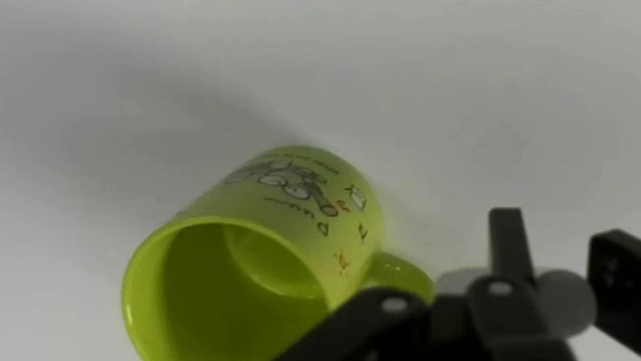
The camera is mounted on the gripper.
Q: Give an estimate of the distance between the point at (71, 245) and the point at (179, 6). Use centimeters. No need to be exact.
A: 15cm.
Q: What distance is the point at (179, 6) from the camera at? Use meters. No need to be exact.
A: 0.35m.
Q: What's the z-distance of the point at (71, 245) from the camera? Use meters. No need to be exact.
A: 0.42m.
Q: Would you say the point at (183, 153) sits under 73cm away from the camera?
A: Yes.
